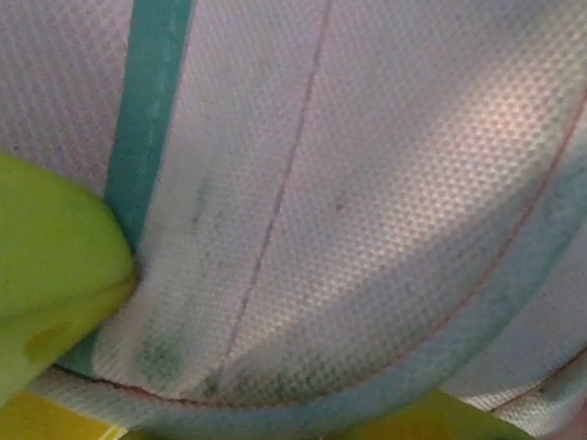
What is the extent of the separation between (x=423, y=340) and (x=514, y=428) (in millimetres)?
20

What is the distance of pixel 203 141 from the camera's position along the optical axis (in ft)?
0.198

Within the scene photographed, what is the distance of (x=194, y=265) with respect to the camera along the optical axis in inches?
2.44

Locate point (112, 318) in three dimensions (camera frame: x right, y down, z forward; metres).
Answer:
(-0.021, 0.011, 0.064)

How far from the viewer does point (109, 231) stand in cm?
6.3

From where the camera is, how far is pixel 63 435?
0.085m

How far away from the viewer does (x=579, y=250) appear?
2.61 inches

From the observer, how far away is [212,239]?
6.2 cm

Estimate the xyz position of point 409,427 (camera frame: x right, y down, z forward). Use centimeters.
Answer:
(1.5, 2.6, 6.8)

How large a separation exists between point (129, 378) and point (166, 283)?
0.012m

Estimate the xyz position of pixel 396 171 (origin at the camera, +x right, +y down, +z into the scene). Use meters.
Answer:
(0.011, -0.005, 0.057)

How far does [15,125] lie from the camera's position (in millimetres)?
65

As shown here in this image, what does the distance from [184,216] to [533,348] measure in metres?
0.052

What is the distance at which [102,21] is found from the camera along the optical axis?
6.0 cm

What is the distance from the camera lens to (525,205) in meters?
0.054

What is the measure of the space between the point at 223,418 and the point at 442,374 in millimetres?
25
